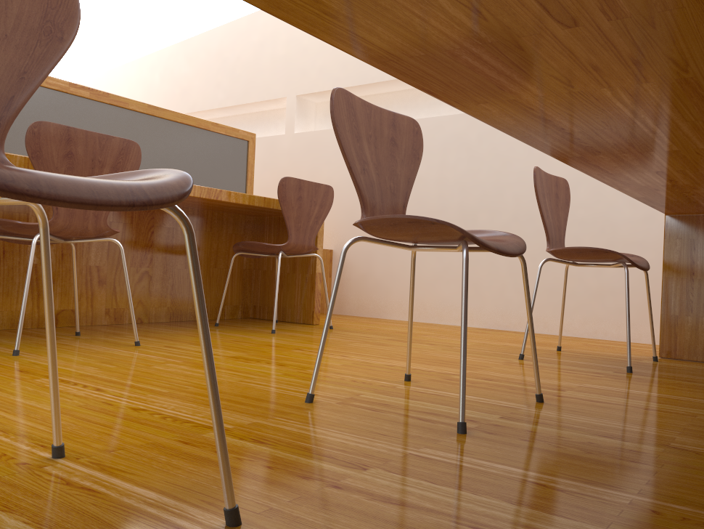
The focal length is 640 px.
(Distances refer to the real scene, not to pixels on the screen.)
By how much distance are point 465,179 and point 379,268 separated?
766mm

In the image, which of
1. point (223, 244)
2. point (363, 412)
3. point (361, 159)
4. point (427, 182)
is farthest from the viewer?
point (427, 182)

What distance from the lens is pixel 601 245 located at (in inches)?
126

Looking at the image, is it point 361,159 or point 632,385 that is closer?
point 361,159

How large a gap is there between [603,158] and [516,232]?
6.76 feet

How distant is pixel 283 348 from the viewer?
7.48 feet

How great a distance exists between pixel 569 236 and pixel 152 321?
2.11 m

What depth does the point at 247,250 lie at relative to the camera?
302 centimetres

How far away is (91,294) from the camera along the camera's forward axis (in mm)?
2763

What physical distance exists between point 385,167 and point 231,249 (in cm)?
200

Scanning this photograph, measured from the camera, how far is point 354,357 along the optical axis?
2117 millimetres

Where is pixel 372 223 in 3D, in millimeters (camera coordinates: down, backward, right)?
(-85, -1328, 43)

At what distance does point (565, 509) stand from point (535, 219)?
275 centimetres

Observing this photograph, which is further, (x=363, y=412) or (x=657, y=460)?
(x=363, y=412)

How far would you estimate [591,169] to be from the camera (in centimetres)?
157

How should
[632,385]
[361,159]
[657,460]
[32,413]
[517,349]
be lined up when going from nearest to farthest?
[657,460], [32,413], [361,159], [632,385], [517,349]

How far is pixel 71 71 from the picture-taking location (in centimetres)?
631

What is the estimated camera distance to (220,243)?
3.35 meters

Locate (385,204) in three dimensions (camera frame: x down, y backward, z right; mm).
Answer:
(-142, -1525, 78)

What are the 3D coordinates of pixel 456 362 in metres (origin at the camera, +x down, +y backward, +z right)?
(0.32, -2.12, 0.34)

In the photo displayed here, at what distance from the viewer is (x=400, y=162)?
1608 millimetres

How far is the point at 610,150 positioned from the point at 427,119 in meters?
2.56

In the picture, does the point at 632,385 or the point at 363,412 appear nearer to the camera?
the point at 363,412
